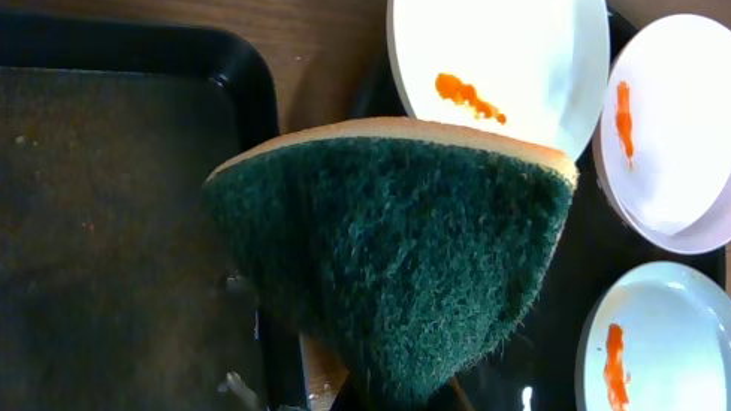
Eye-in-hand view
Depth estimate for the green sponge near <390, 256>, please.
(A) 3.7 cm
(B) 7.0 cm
(B)
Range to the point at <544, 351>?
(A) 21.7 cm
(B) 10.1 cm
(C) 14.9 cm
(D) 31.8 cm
(D)
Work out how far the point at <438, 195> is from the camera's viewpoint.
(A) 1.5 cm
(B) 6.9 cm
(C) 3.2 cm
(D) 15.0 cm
(B)
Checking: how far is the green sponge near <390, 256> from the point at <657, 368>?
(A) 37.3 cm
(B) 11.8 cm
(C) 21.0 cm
(A)
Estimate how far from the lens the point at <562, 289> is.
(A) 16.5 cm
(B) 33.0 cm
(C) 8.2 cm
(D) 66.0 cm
(B)
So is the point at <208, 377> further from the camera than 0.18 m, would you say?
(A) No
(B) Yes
(B)
